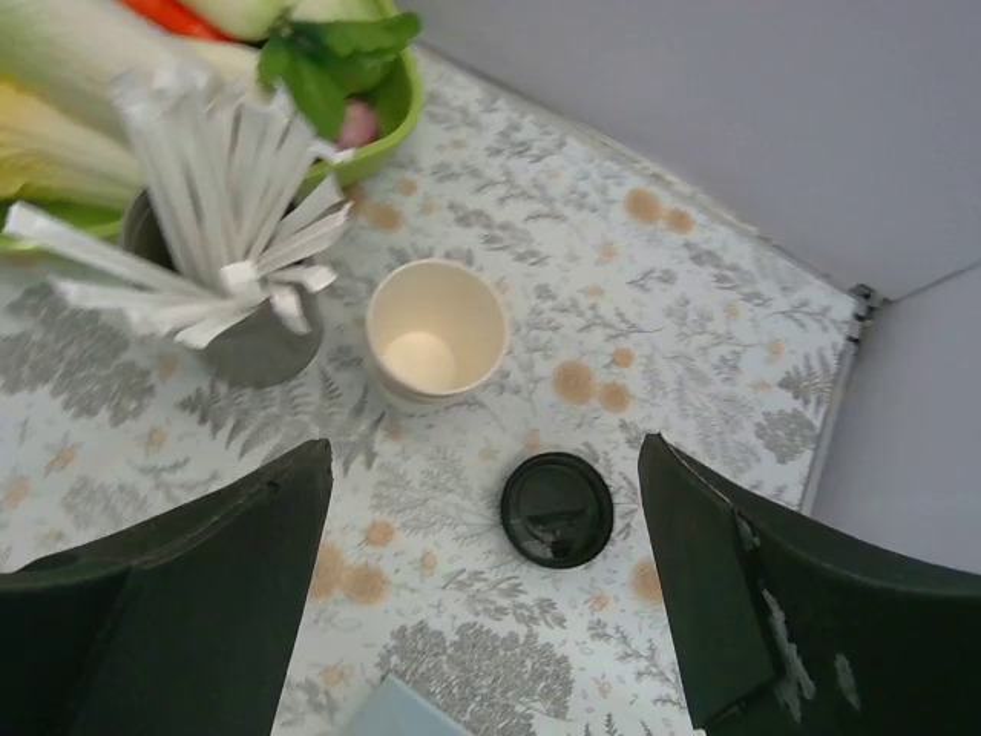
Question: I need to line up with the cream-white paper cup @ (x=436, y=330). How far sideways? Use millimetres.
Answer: left 40

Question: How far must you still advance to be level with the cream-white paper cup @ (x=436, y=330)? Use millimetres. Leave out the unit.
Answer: 226

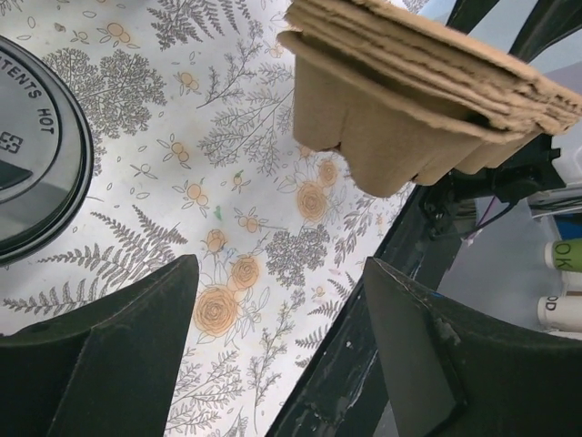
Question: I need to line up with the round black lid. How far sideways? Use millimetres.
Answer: left 88

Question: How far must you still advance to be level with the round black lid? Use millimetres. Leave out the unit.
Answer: 15

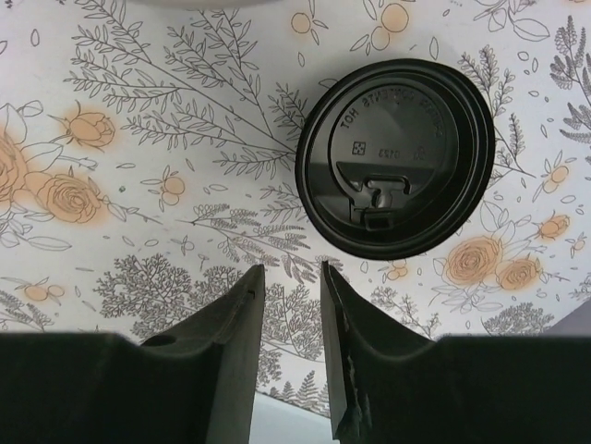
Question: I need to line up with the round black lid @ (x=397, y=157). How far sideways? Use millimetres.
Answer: right 50

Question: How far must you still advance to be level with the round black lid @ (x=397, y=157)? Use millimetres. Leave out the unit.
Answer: 57

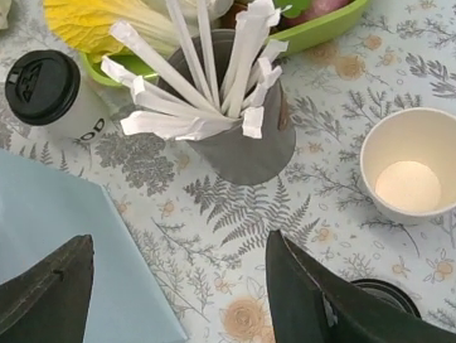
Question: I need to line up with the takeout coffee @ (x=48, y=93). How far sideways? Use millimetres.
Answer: left 148

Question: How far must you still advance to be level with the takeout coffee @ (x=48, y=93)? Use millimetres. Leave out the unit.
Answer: 336

